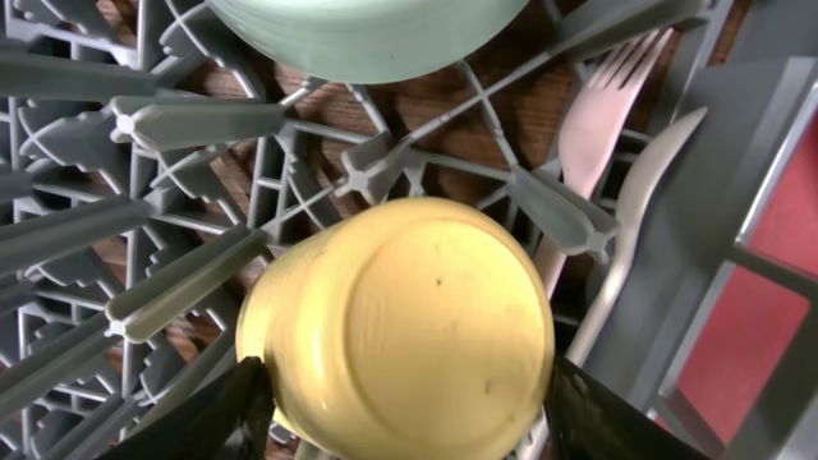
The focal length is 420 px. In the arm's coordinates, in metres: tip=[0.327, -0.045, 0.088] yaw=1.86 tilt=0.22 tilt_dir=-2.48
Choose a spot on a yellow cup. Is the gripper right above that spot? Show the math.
Yellow cup: pixel (396, 326)
Going straight down, the gripper lands at: (406, 378)
Gap right in the picture: about -0.001 m
Gap up in the picture: about 0.019 m
Picture right, in the arm's axes = (cos(yaw), sin(yaw)) = (cos(1.86), sin(1.86)) = (-0.285, 0.958)
Picture up, in the arm's axes = (-sin(yaw), cos(yaw)) = (-0.958, -0.285)
Move = gap right * picture right + gap up * picture up = -0.001 * (-0.285, 0.958) + 0.019 * (-0.958, -0.285) = (-0.018, -0.006) m
New position = tip + move = (0.327, -0.045) + (-0.018, -0.006) = (0.309, -0.051) m
Distance to move = sqrt((-0.018)^2 + (-0.006)^2) = 0.019 m
Lined up (within 0.02 m)? 0.019 < 0.02, so yes
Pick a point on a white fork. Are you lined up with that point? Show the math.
White fork: pixel (597, 114)
Going straight down, the gripper lands at: (406, 378)
Gap right in the picture: about 0.061 m
Gap up in the picture: about 0.060 m
Picture right, in the arm's axes = (cos(yaw), sin(yaw)) = (cos(1.86), sin(1.86)) = (-0.285, 0.958)
Picture up, in the arm's axes = (-sin(yaw), cos(yaw)) = (-0.958, -0.285)
Move = gap right * picture right + gap up * picture up = 0.061 * (-0.285, 0.958) + 0.060 * (-0.958, -0.285) = (-0.075, 0.041) m
New position = tip + move = (0.327, -0.045) + (-0.075, 0.041) = (0.252, -0.004) m
Distance to move = sqrt((-0.075)^2 + 0.041^2) = 0.085 m
Lined up (within 0.02 m)? 0.085 >= 0.02, so no
